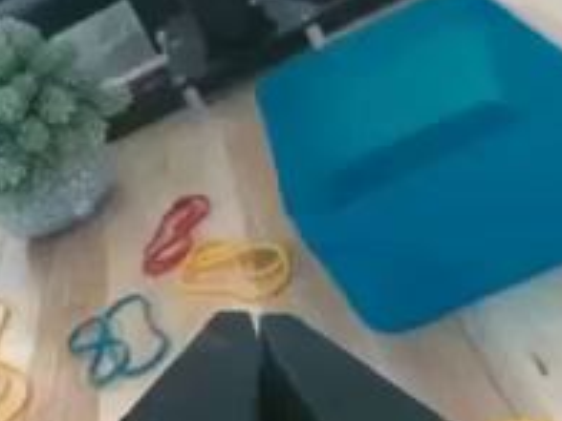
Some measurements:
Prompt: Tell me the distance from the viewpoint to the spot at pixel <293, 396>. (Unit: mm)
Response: 86 mm

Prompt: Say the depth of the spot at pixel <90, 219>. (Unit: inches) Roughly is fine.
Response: 25 in

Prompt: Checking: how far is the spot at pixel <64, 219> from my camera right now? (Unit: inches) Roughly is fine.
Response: 24 in

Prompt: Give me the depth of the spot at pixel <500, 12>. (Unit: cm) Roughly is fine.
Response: 45 cm

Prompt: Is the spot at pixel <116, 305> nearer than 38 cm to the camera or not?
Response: nope

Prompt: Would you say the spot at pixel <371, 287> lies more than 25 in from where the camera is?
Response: nope

